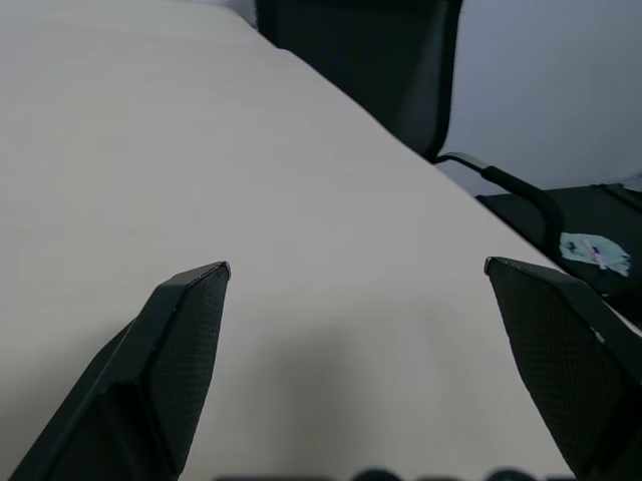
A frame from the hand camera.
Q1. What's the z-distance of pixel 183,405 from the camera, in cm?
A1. 7.3

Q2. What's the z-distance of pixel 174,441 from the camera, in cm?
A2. 6.8

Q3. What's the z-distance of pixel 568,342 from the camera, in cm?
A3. 7.1

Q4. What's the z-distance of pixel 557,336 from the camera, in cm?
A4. 7.4

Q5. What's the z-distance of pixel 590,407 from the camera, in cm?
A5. 6.6

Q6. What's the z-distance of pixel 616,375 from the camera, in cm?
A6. 6.0

